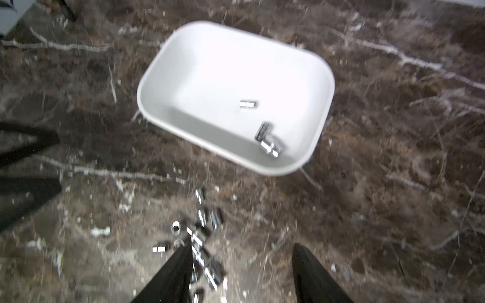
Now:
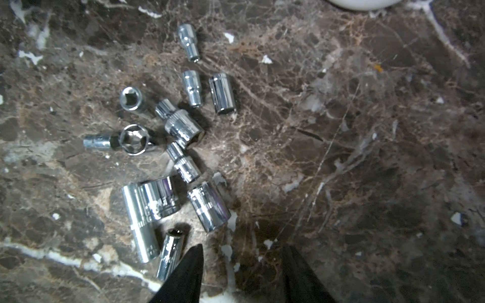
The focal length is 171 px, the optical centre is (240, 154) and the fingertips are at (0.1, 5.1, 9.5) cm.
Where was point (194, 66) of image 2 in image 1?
[202, 204]
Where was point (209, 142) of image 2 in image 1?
[211, 241]
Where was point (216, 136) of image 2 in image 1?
[214, 237]
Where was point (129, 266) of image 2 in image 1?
out of view
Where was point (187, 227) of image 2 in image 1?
[202, 290]
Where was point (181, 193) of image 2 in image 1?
[199, 270]
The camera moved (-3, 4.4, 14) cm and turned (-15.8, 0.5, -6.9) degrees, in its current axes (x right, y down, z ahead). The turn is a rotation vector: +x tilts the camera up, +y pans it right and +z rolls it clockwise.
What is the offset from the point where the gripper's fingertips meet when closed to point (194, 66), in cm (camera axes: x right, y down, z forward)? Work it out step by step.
In image 1: (202, 204)
Lens distortion: small, but non-square pixels can throw off triangulation
Depth by eye ≈ 11.4 cm
Right of the camera ≈ -3.0 cm
Down from the camera ≈ -5.5 cm
From the fingertips = (right, down, depth) - fingertips = (-3.0, -5.5, 11.4) - (0.1, 5.1, 9.5) = (-3.1, -10.6, 1.9) cm
Between the fingers? no
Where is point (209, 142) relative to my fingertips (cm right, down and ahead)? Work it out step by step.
In image 1: (211, 241)
Lens distortion: small, but non-square pixels can throw off triangulation
Depth by eye ≈ 11.2 cm
Right of the camera = (x - centre x) × depth / focal length = (209 - 240) × 11.2 / 171 = -2.0 cm
Down from the camera = (y - centre y) × depth / focal length = (142 - 154) × 11.2 / 171 = -0.8 cm
From the fingertips = (right, down, depth) - fingertips = (-2.0, -0.8, 11.2) - (0.1, 5.1, 9.5) = (-2.1, -5.9, 1.7) cm
Between the fingers? no
